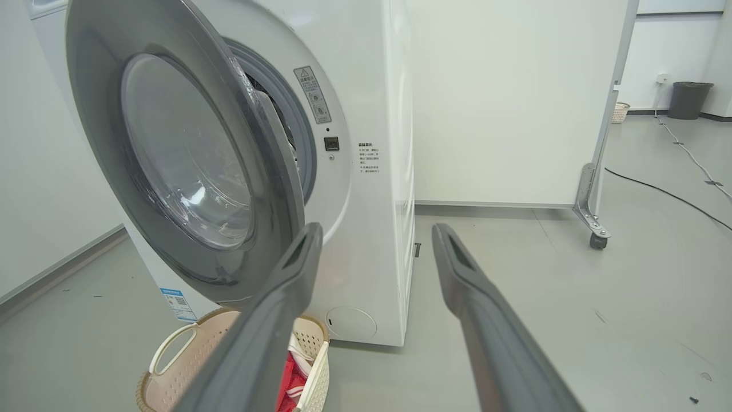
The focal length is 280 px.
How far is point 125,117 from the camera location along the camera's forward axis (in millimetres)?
448

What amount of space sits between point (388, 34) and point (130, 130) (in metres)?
0.450

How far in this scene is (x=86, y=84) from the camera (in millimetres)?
401

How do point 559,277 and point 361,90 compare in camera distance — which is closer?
point 361,90

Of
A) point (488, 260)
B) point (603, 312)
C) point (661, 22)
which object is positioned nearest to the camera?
point (603, 312)

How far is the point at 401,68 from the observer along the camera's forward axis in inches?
16.47

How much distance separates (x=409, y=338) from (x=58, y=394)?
0.768m

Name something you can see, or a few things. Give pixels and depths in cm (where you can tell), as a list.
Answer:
- white washing machine (372, 172): 40.1 cm
- washing machine door (183, 154): 49.2 cm
- cream basket (172, 367): 46.9 cm
- dark bin (689, 99)
- red clothes (291, 372)
- castor (597, 237): 81.8 cm

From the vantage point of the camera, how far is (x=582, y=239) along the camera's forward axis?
88.8 centimetres

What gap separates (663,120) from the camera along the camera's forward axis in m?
2.038

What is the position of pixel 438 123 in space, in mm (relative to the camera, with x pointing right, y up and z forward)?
(247, 263, 915)

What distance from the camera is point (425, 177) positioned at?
3.358 ft

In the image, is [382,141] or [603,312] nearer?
[382,141]

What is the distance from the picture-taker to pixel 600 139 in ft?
2.714

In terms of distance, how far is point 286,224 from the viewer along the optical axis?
0.939ft

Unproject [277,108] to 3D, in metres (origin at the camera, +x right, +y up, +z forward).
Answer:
(-0.122, 0.137, 0.402)

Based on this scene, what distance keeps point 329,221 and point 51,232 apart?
105.4cm

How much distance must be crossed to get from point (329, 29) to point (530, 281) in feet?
2.501
